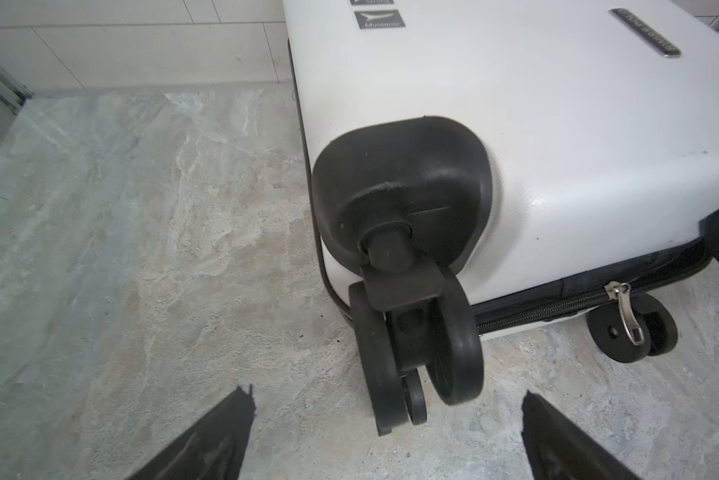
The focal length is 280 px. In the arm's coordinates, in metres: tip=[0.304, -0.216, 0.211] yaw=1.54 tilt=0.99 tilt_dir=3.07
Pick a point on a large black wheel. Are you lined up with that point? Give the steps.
Large black wheel: pixel (385, 389)
Going straight down, the gripper lands at: (380, 406)
Offset right in the picture ≈ 0.003 m
Offset up in the picture ≈ 0.005 m
Picture right, in the arm's axes = (cos(yaw), sin(yaw)) = (cos(1.54), sin(1.54)) = (0.031, 1.000)
Picture up, in the arm's axes = (-sin(yaw), cos(yaw)) = (-1.000, 0.031)
Move = offset right × picture right + offset up × picture up = 0.003 × (0.031, 1.000) + 0.005 × (-1.000, 0.031) = (-0.005, 0.003) m
Goal = tip + move = (0.304, -0.216) + (-0.005, 0.003) = (0.299, -0.213) m
Length of the move = √((-0.005)² + 0.003²) = 0.006 m
Lined up (within 0.02 m)? 0.006 < 0.02, so yes
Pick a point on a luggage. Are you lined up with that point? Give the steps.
Luggage: pixel (546, 139)
Going straight down, the gripper lands at: (380, 406)
Offset right in the picture ≈ 0.075 m
Offset up in the picture ≈ 0.100 m
Picture right, in the arm's axes = (cos(yaw), sin(yaw)) = (cos(1.54), sin(1.54)) = (0.031, 1.000)
Picture up, in the arm's axes = (-sin(yaw), cos(yaw)) = (-1.000, 0.031)
Move = offset right × picture right + offset up × picture up = 0.075 × (0.031, 1.000) + 0.100 × (-1.000, 0.031) = (-0.098, 0.078) m
Goal = tip + move = (0.304, -0.216) + (-0.098, 0.078) = (0.206, -0.138) m
Length of the move = √((-0.098)² + 0.078²) = 0.125 m
Lined up (within 0.02 m)? 0.125 ≥ 0.02, so no
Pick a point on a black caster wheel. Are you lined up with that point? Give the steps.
Black caster wheel: pixel (456, 366)
Going straight down, the gripper lands at: (380, 406)
Offset right in the picture ≈ 0.028 m
Offset up in the picture ≈ 0.012 m
Picture right, in the arm's axes = (cos(yaw), sin(yaw)) = (cos(1.54), sin(1.54)) = (0.031, 1.000)
Picture up, in the arm's axes = (-sin(yaw), cos(yaw)) = (-1.000, 0.031)
Move = offset right × picture right + offset up × picture up = 0.028 × (0.031, 1.000) + 0.012 × (-1.000, 0.031) = (-0.011, 0.028) m
Goal = tip + move = (0.304, -0.216) + (-0.011, 0.028) = (0.293, -0.188) m
Length of the move = √((-0.011)² + 0.028²) = 0.030 m
Lined up (within 0.02 m)? 0.030 ≥ 0.02, so no
